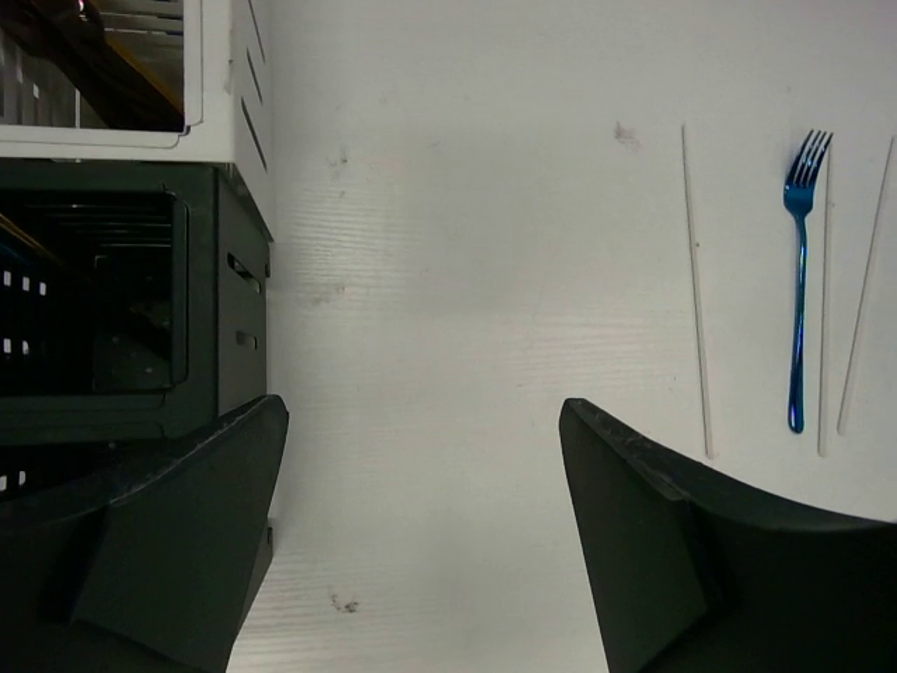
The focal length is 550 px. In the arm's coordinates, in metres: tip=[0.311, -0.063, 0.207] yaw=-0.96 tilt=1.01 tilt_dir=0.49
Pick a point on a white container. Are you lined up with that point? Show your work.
White container: at (224, 84)
Where the gripper would land if lowered straight down: (377, 407)
Error right in the image: about -0.069 m
Error up in the image: about 0.123 m
Image right, in the arm's axes = (cos(yaw), sin(yaw)) = (cos(-0.96), sin(-0.96)) = (0.574, -0.819)
Image up, in the arm's axes = (-sin(yaw), cos(yaw)) = (0.819, 0.574)
Move = error right * image right + error up * image up = -0.069 * (0.574, -0.819) + 0.123 * (0.819, 0.574) = (0.061, 0.127) m
New position = tip + move = (0.311, -0.063) + (0.061, 0.127) = (0.372, 0.064) m
Distance to move = sqrt(0.061^2 + 0.127^2) = 0.141 m
Lined up (within 0.02 m)? 0.141 >= 0.02, so no
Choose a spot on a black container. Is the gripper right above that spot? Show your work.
Black container: at (112, 309)
Where the gripper would land if lowered straight down: (377, 407)
Error right in the image: about -0.147 m
Error up in the image: about 0.053 m
Image right, in the arm's axes = (cos(yaw), sin(yaw)) = (cos(-0.96), sin(-0.96)) = (0.574, -0.819)
Image up, in the arm's axes = (-sin(yaw), cos(yaw)) = (0.819, 0.574)
Move = error right * image right + error up * image up = -0.147 * (0.574, -0.819) + 0.053 * (0.819, 0.574) = (-0.041, 0.151) m
New position = tip + move = (0.311, -0.063) + (-0.041, 0.151) = (0.270, 0.088) m
Distance to move = sqrt((-0.041)^2 + 0.151^2) = 0.156 m
Lined up (within 0.02 m)? 0.156 >= 0.02, so no
